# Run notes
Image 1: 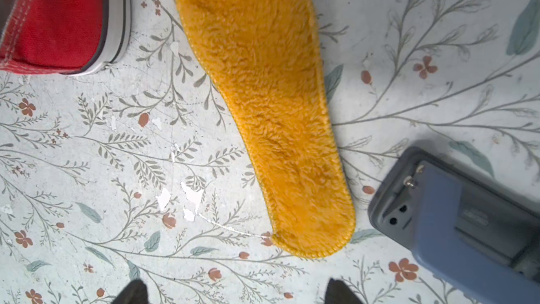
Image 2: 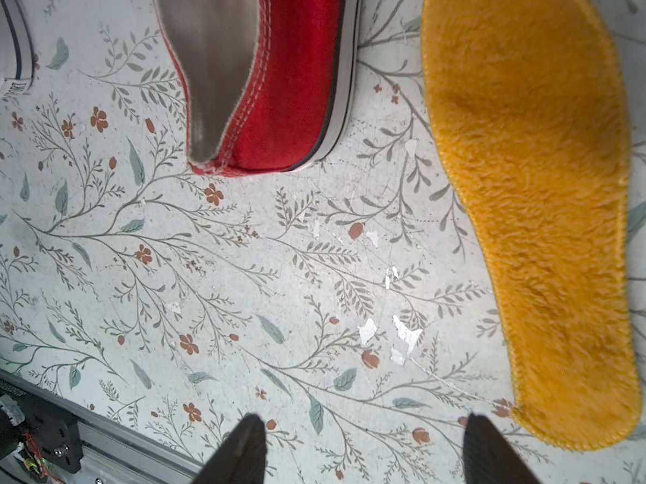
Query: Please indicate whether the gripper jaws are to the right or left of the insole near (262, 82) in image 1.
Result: Left
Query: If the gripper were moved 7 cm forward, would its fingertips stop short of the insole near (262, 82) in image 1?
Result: Yes
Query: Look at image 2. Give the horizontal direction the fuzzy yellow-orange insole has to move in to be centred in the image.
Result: Left
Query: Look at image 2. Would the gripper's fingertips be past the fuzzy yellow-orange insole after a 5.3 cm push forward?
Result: No
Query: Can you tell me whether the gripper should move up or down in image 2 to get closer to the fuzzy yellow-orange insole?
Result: Up
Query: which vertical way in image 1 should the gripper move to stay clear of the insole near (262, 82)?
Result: Down
